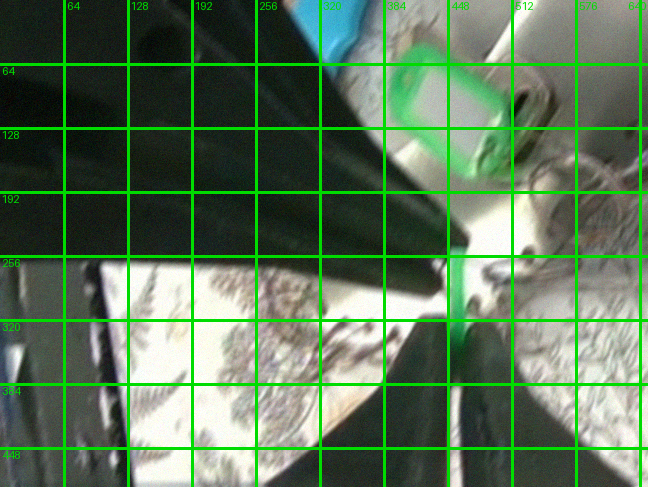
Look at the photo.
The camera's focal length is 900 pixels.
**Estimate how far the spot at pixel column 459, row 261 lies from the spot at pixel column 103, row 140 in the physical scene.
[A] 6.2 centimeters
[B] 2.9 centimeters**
[A] 6.2 centimeters

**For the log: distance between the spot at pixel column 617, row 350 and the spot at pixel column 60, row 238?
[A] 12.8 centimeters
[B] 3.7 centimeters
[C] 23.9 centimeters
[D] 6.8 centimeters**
[A] 12.8 centimeters

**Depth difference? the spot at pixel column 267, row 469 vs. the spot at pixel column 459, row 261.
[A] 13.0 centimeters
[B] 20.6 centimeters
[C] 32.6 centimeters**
[A] 13.0 centimeters

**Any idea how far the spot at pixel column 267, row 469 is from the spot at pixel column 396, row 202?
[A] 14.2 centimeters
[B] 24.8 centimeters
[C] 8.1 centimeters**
[A] 14.2 centimeters

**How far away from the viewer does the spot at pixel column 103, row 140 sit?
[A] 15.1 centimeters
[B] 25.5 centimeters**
[A] 15.1 centimeters

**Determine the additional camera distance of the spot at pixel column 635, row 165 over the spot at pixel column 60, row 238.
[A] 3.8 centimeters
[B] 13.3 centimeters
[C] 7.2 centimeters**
[A] 3.8 centimeters

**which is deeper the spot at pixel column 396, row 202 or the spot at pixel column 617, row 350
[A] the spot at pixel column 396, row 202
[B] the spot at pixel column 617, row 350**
[B] the spot at pixel column 617, row 350

